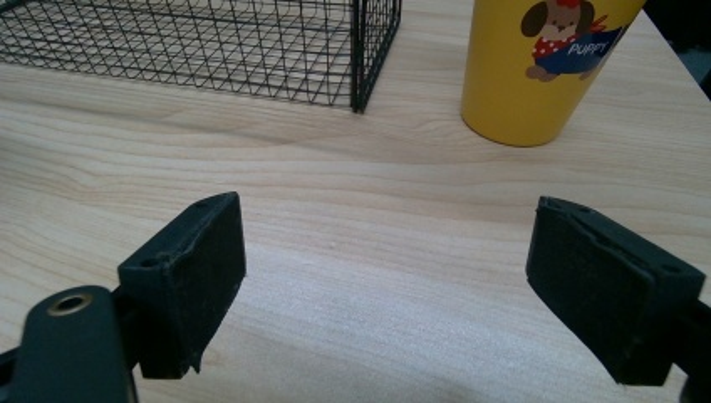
> Does the surface at 287,44 appear closer to the camera than the surface at 455,324 in this picture? (Y/N)
N.
> Depth reading at the surface at 74,197?
7.1 in.
> What's the 3D distance the surface at 29,252 to the surface at 74,197?
1.3 in.
> Verify: the surface at 29,182 has smaller depth from the camera than the surface at 29,252. (Y/N)
N.
> What's the camera's distance to the surface at 674,193?
7.1 in.
> Tell me the distance from the viewpoint to the surface at 374,249.
6.2 in.
> Kindly provide the distance between the surface at 374,249 and the surface at 455,324.
1.8 in.
> how far is it the surface at 29,182 to the surface at 287,44
7.6 in.
